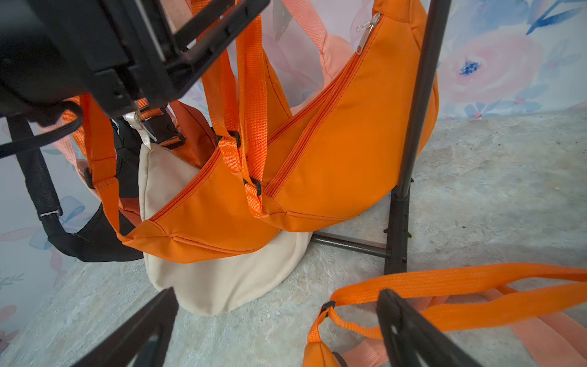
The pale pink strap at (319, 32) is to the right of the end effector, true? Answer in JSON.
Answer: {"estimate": true}
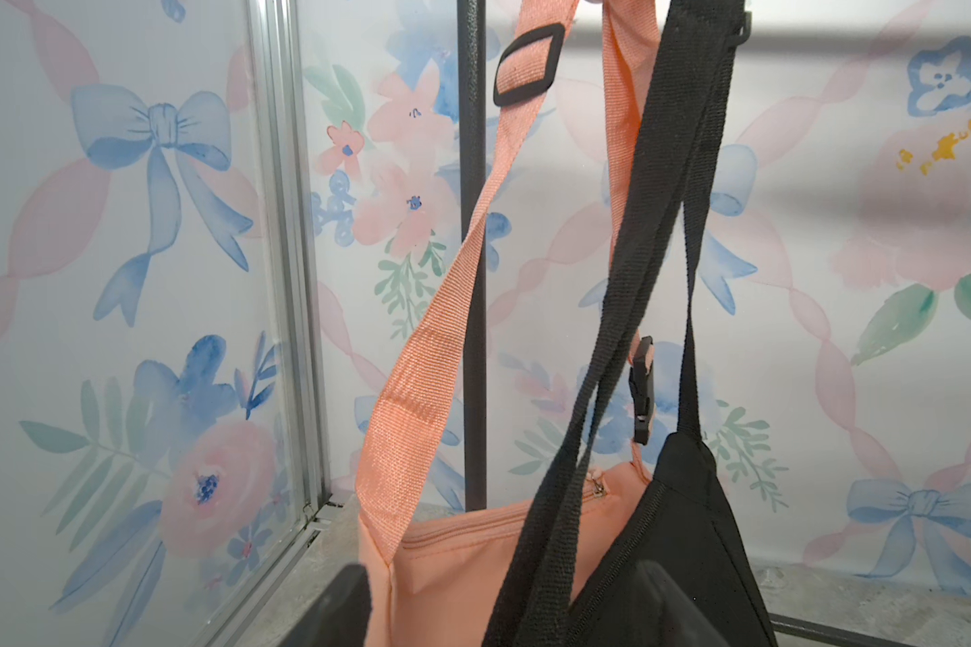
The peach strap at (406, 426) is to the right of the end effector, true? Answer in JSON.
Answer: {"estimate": false}
